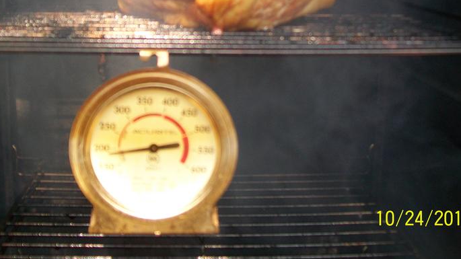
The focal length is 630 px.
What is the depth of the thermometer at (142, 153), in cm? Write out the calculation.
Endpoints: (149, 49), (149, 235)
Real size ≈ 10.4 cm
Size in pixels = 235 − 49 = 186 px
Distance from the camera = focal length × real size ÷ size in pixels = 630 × 10.4 ÷ 186 = 35.2 cm
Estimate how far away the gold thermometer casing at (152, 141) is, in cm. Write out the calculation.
Endpoints: (68, 150), (238, 150)
Real size ≈ 9.6 cm
Size in pixels = 238 − 68 = 170 px
Distance from the camera = focal length × real size ÷ size in pixels = 630 × 9.6 ÷ 170 = 35.6 cm
